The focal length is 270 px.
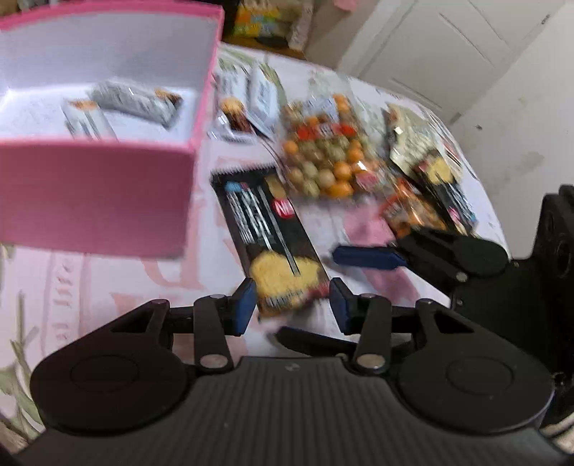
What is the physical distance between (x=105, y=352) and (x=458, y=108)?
1.91 metres

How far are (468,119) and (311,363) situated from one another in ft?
6.42

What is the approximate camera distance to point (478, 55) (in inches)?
39.55

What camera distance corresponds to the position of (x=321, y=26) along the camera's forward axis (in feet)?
4.24

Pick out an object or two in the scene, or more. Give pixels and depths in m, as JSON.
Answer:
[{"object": "small orange packet", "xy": [409, 211], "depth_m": 0.248}, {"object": "pink box", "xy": [107, 186], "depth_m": 0.107}, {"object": "long black cracker pack", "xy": [272, 233], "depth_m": 0.197}]

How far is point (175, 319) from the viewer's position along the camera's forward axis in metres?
0.09

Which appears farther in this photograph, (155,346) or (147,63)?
(147,63)

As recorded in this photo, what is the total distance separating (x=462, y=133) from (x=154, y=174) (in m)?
1.94

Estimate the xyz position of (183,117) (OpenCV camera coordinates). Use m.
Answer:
(-0.110, -0.109, 0.245)

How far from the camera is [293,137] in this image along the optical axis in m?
0.26

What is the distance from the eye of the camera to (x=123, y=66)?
0.704ft

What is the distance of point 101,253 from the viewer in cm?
15.4

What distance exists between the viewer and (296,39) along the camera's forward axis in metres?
1.40

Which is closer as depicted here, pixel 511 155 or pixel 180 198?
pixel 180 198

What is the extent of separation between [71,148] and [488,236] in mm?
497

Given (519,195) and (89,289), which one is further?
(519,195)

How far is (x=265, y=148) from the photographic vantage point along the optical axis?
0.855ft

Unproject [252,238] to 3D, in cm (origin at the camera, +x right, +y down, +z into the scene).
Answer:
(-2.7, 1.1, 19.1)
